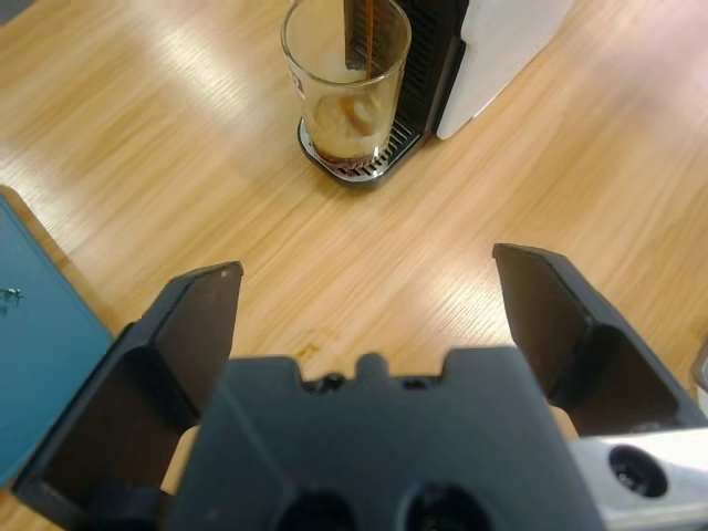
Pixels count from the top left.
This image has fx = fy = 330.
camera depth of the little brown coffee located at (346, 121): 20.8 cm
camera depth of point (412, 70): 22.4 cm
camera depth of point (80, 45): 30.0 cm
